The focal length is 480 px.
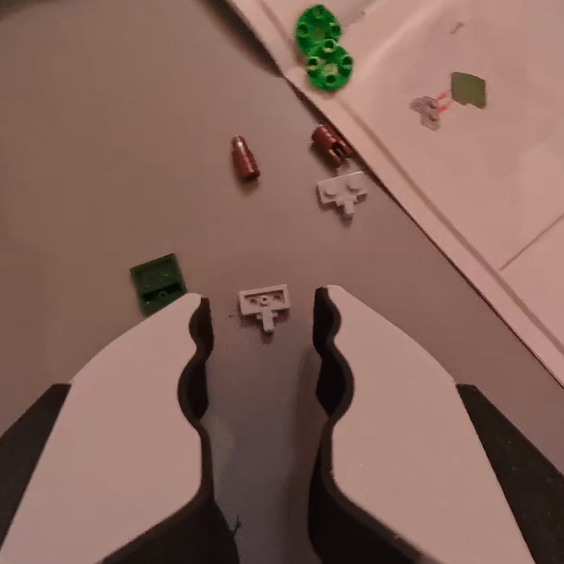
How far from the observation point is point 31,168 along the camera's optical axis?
0.571 ft

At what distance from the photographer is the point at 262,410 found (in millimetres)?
156

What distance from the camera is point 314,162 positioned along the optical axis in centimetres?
17.4

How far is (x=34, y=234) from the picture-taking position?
16.9 cm

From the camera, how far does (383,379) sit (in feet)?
0.306

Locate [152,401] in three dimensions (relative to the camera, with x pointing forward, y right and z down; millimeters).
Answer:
(86, -24, 22)

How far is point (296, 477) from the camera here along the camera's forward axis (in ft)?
0.498

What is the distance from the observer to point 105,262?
167 mm

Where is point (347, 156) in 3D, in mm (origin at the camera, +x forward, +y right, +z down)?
(173, 22, -41)

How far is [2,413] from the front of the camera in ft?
0.513

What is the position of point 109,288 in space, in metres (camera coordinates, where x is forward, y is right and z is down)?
(0.165, -0.059, 0.003)

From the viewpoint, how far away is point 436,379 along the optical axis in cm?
9.4
